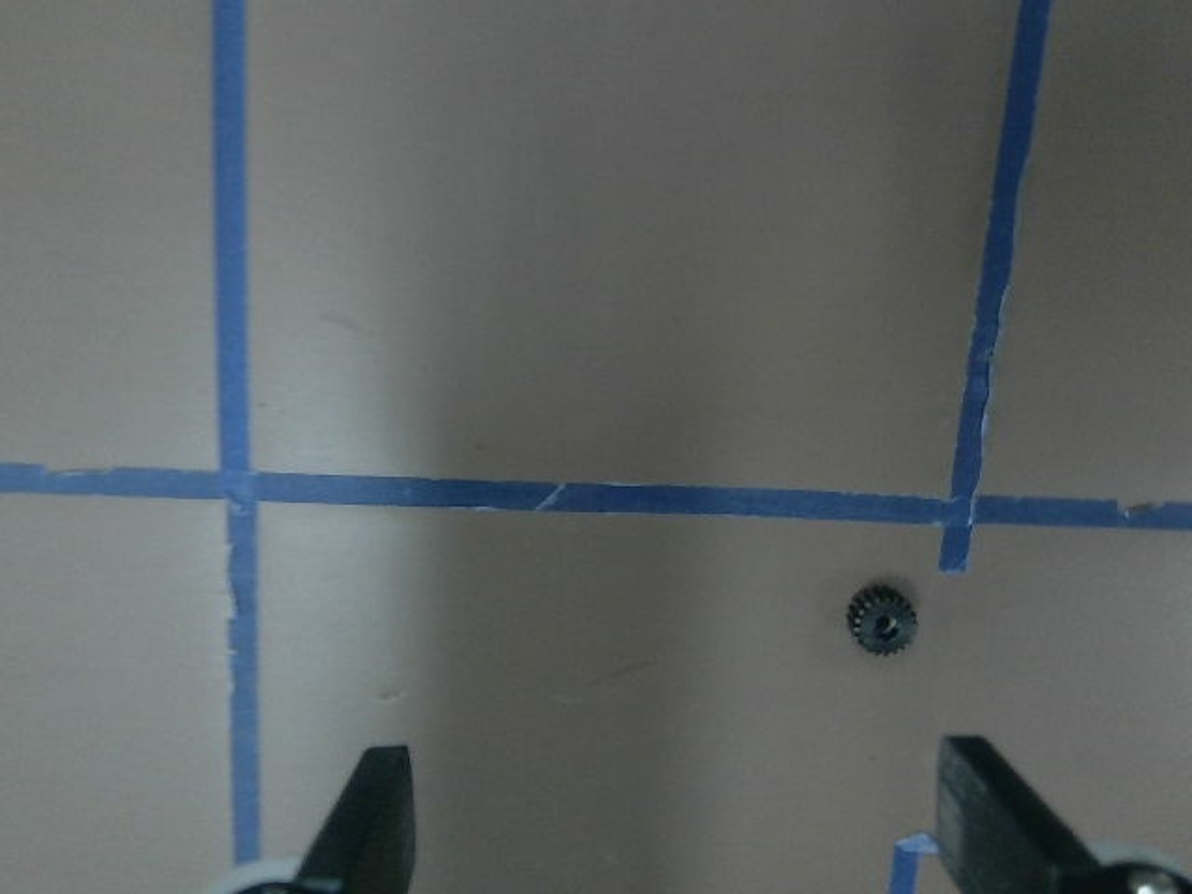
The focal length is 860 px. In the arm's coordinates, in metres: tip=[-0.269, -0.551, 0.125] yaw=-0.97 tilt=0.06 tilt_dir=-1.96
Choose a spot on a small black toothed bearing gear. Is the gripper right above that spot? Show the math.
Small black toothed bearing gear: pixel (883, 623)
Going straight down, the gripper lands at: (627, 554)
Offset right in the picture ≈ 0.088 m
Offset up in the picture ≈ -0.027 m
Picture right, in the arm's axes = (cos(yaw), sin(yaw)) = (cos(-0.97), sin(-0.97)) = (0.565, -0.825)
Picture up, in the arm's axes = (-sin(yaw), cos(yaw)) = (0.825, 0.565)
Move = offset right × picture right + offset up × picture up = 0.088 × (0.565, -0.825) + (-0.027) × (0.825, 0.565) = (0.027, -0.088) m
Target = tip + move = (-0.269, -0.551) + (0.027, -0.088) = (-0.242, -0.639) m
Distance to move = √(0.027² + (-0.088)²) = 0.092 m
Lined up (within 0.02 m)? 0.092 ≥ 0.02, so no
